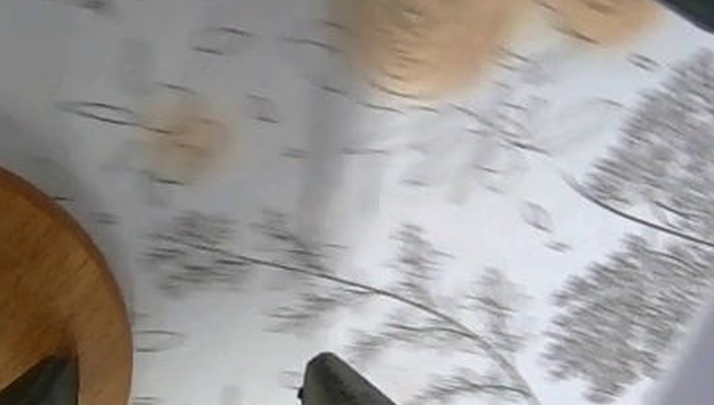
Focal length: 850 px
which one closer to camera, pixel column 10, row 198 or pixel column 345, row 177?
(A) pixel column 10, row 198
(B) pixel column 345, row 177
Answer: A
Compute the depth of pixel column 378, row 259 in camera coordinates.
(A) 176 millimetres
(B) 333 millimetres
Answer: A
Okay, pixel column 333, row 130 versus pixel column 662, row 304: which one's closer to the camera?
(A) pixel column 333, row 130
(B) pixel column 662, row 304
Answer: A
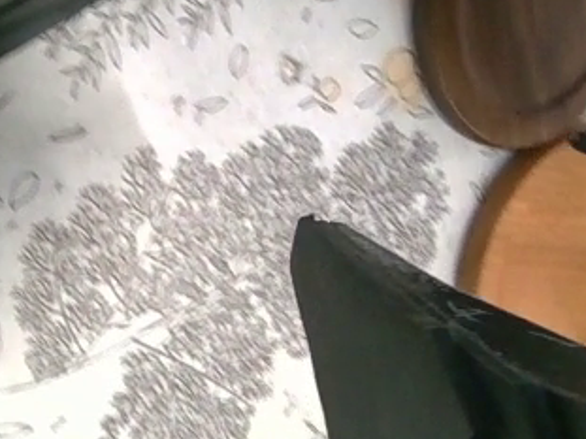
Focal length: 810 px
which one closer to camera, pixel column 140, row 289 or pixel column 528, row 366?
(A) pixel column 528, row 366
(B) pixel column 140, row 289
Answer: A
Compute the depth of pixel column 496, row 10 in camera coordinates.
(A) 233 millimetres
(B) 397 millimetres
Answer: A
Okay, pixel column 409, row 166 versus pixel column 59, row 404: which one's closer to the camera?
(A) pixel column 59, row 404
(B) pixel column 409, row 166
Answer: A
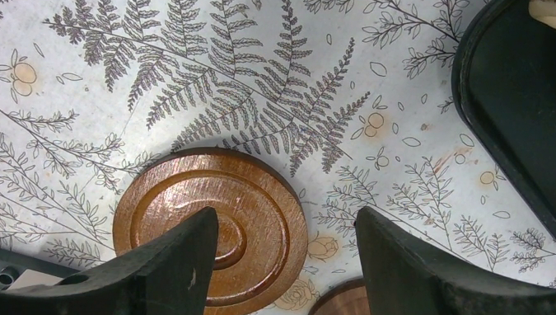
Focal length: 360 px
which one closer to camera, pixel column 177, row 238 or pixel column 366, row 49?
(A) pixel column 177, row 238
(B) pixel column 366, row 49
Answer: A
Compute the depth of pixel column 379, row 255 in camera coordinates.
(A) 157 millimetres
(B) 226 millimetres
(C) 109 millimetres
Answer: C
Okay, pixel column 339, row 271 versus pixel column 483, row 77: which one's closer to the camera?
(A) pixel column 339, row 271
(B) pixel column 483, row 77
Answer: B
